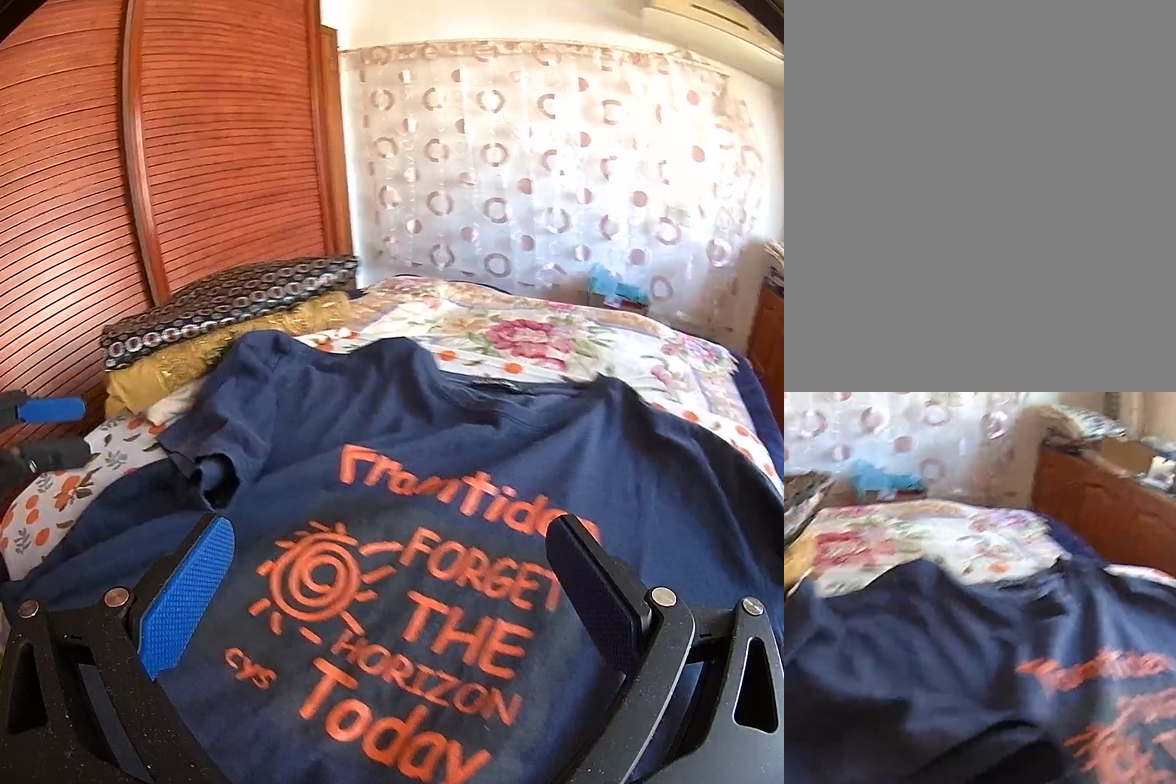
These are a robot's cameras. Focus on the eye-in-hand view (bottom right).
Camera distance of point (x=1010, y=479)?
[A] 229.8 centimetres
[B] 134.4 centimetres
[A] 229.8 centimetres
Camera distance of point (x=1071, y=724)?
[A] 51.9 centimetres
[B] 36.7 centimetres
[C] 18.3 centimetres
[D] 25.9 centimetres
[D] 25.9 centimetres
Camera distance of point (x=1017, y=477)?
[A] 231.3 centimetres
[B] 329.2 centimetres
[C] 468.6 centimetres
[A] 231.3 centimetres
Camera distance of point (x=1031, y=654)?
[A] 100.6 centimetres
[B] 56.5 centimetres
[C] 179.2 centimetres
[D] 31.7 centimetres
[D] 31.7 centimetres
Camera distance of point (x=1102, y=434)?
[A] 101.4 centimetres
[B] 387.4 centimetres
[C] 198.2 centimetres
[C] 198.2 centimetres
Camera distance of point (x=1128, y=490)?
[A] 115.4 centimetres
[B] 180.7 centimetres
[B] 180.7 centimetres
